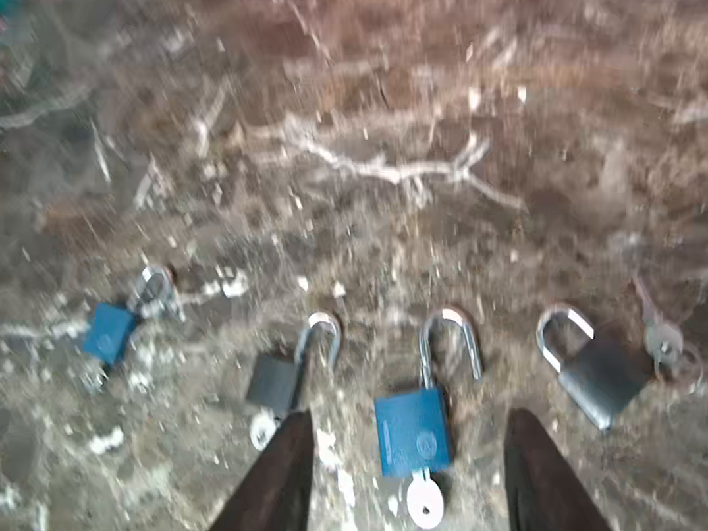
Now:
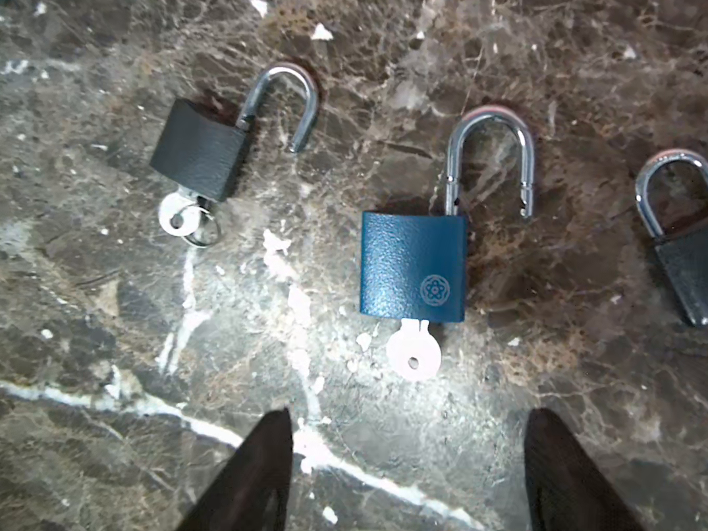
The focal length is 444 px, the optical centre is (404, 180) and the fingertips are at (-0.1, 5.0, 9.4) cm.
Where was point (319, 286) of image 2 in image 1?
[357, 468]
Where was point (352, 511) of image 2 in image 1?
out of view
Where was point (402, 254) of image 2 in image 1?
[402, 423]
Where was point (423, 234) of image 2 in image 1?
[413, 406]
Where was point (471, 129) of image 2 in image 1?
[431, 327]
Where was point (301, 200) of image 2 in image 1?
[339, 404]
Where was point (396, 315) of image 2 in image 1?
[406, 472]
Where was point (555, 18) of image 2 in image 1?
[467, 248]
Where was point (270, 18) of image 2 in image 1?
[310, 289]
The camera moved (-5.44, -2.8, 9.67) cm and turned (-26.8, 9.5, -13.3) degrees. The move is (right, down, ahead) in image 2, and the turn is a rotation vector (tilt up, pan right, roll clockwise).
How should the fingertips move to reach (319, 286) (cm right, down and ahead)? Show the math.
In image 1: (357, 468)
Lens distortion: small, but non-square pixels can throw off triangulation
Depth by eye ~ 17.3 cm
Right of the camera ~ -3.3 cm
Down from the camera ~ 3.9 cm
From the fingertips = (right, down, depth) - fingertips = (-3.3, 3.9, 17.3) - (-0.1, 5.0, 9.4) = (-3.2, -1.1, 7.9) cm
Would closing now pinch that exact spot? no
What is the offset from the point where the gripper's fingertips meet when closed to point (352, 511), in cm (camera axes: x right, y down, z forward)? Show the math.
In image 1: out of view, so can't triangulate
Depth by eye ~ 17.2 cm
Right of the camera ~ -2.0 cm
Down from the camera ~ 12.0 cm
From the fingertips = (right, down, depth) - fingertips = (-2.0, 12.0, 17.2) - (-0.1, 5.0, 9.4) = (-1.9, 7.0, 7.8) cm
Would closing now pinch that exact spot? no
